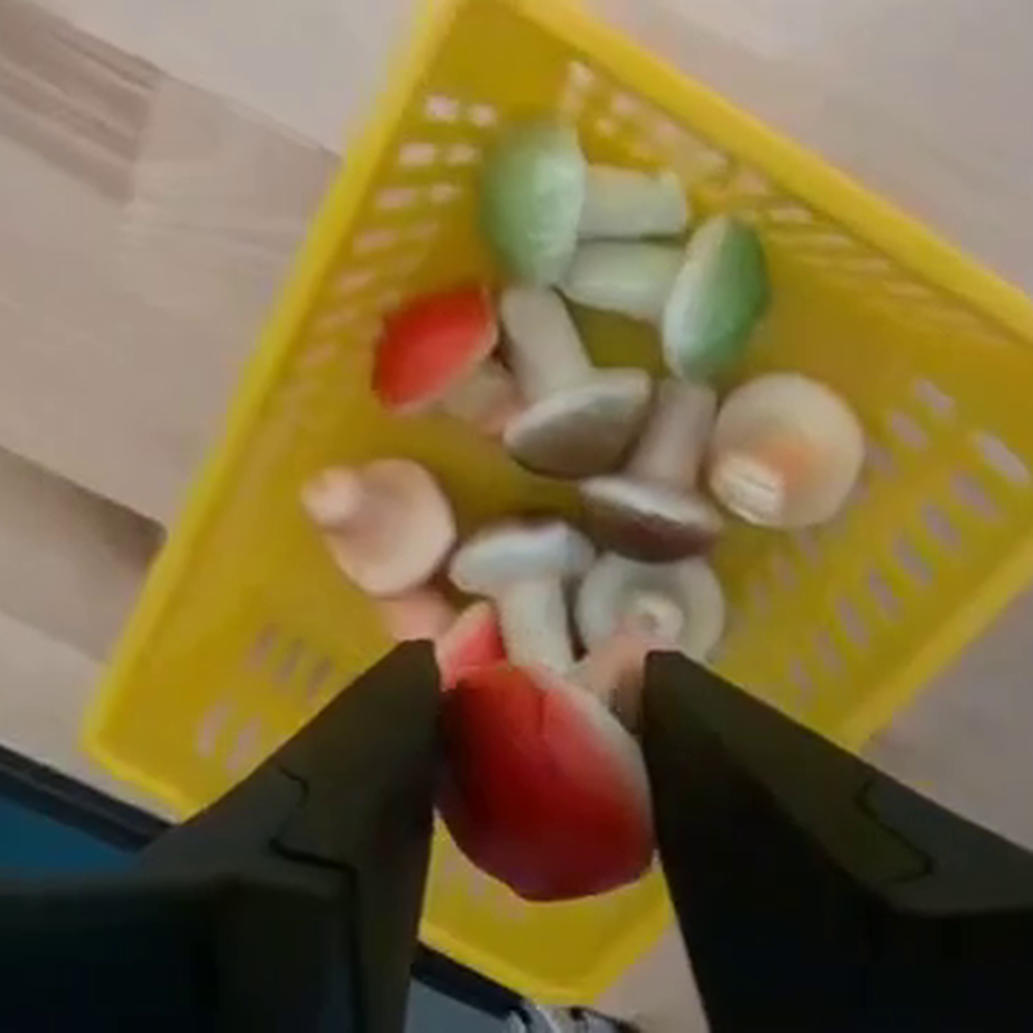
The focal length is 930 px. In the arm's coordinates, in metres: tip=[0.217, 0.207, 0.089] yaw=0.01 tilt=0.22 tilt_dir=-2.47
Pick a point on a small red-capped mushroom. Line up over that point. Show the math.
Small red-capped mushroom: at (543, 799)
Going straight down, the gripper lands at: (554, 682)
Offset right in the picture ≈ 0.001 m
Offset up in the picture ≈ 0.005 m (measured parallel to the ground, though from here the point appears below the landing spot)
Picture right, in the arm's axes = (cos(yaw), sin(yaw)) = (cos(0.01), sin(0.01)) = (1.000, 0.010)
Picture up, in the arm's axes = (-sin(yaw), cos(yaw)) = (-0.010, 1.000)
Move = offset right × picture right + offset up × picture up = 0.001 × (1.000, 0.010) + 0.005 × (-0.010, 1.000) = (0.001, 0.005) m
New position = tip + move = (0.217, 0.207) + (0.001, 0.005) = (0.218, 0.212) m
Distance to move = √(0.001² + 0.005²) = 0.005 m
Lined up before the move (within 0.02 m)? 0.005 < 0.02, so yes
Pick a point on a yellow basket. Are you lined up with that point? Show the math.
Yellow basket: at (1014, 414)
Going straight down, the gripper lands at: (554, 682)
Offset right in the picture ≈ 0.063 m
Offset up in the picture ≈ 0.017 m
Picture right, in the arm's axes = (cos(yaw), sin(yaw)) = (cos(0.01), sin(0.01)) = (1.000, 0.010)
Picture up, in the arm's axes = (-sin(yaw), cos(yaw)) = (-0.010, 1.000)
Move = offset right × picture right + offset up × picture up = 0.063 × (1.000, 0.010) + 0.017 × (-0.010, 1.000) = (0.063, 0.018) m
New position = tip + move = (0.217, 0.207) + (0.063, 0.018) = (0.280, 0.225) m
Distance to move = √(0.063² + 0.018²) = 0.066 m
Lined up (within 0.02 m)? 0.066 ≥ 0.02, so no
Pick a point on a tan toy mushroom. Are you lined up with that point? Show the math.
Tan toy mushroom: at (377, 503)
Going straight down, the gripper lands at: (554, 682)
Offset right in the picture ≈ -0.040 m
Offset up in the picture ≈ -0.014 m (measured parallel to the ground, though from here the point appears above the landing spot)
Picture right, in the arm's axes = (cos(yaw), sin(yaw)) = (cos(0.01), sin(0.01)) = (1.000, 0.010)
Picture up, in the arm's axes = (-sin(yaw), cos(yaw)) = (-0.010, 1.000)
Move = offset right × picture right + offset up × picture up = -0.040 × (1.000, 0.010) + (-0.014) × (-0.010, 1.000) = (-0.040, -0.014) m
New position = tip + move = (0.217, 0.207) + (-0.040, -0.014) = (0.177, 0.193) m
Distance to move = √((-0.040)² + (-0.014)²) = 0.042 m
Lined up (within 0.02 m)? 0.042 ≥ 0.02, so no
